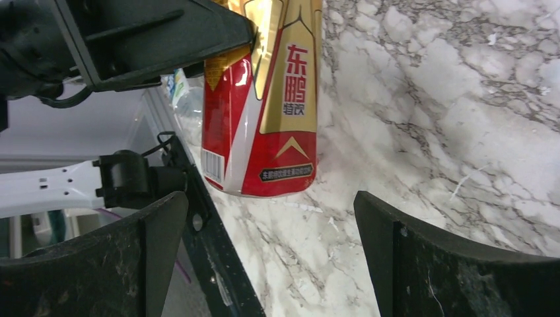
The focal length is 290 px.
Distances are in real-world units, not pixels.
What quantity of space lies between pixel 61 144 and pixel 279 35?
0.746 metres

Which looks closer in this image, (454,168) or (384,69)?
(454,168)

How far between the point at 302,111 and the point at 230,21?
0.058 metres

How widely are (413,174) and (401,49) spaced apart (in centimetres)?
12.1

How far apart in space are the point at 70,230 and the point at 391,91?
6.776 ft

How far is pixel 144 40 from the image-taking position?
0.147m

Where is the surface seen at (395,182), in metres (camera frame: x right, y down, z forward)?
(0.110, 0.021, 0.277)

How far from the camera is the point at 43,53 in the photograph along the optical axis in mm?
175

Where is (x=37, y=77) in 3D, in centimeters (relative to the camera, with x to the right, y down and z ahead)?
(-16.4, -5.6, 19.0)

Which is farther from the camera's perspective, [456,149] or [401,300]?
[456,149]

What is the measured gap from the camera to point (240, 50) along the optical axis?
14.9 centimetres

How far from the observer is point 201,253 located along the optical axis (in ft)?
1.654

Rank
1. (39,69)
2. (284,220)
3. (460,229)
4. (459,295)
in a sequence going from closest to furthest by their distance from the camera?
(459,295), (39,69), (460,229), (284,220)

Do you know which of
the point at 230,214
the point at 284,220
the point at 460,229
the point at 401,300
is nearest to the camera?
the point at 401,300

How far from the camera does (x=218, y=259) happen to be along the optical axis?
1.544 feet

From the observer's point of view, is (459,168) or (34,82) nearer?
(34,82)

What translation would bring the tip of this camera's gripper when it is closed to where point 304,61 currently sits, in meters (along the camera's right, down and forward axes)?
(0.019, -0.072, 0.005)

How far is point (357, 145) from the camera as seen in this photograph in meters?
0.305

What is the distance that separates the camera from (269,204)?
394 mm

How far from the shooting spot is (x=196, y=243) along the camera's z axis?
0.516 meters

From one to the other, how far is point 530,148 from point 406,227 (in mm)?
188

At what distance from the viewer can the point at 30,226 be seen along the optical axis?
6.034ft

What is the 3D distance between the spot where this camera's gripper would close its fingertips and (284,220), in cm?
23.4

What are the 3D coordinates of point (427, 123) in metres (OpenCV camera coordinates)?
(0.132, -0.034, 0.258)

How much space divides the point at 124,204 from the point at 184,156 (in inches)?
5.60

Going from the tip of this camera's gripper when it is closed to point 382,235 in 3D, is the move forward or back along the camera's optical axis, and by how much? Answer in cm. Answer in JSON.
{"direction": "back", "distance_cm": 4.2}

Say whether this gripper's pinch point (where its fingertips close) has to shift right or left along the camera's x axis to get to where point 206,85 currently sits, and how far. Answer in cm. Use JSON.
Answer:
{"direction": "left", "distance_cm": 3.8}
